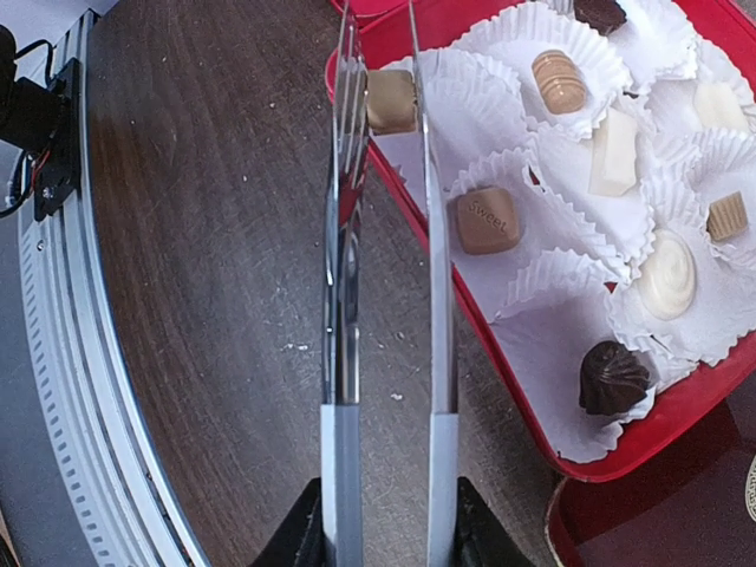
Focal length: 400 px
[request] how far is it the tan chocolate near (487, 215) to the red tray near (444, 20)
Give it in centimetres.
[reply] They're about 9.1 centimetres apart.
[request] how wide is the tan chocolate near (487, 215), more than 5 centimetres?
[reply] no
[request] Along the viewing direction, how far away is the red tray near (444, 20) in centimetres?
[reply] Roughly 15.2 centimetres from the viewpoint.
[request] Depth to the tan chocolate near (487, 215), please. Give it in centimetres.
[reply] Close to 16.1 centimetres.
